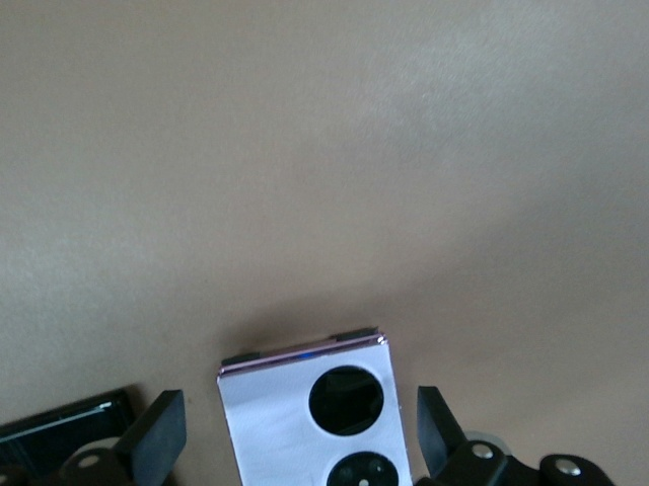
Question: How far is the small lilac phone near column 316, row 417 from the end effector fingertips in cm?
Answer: 1.2 centimetres

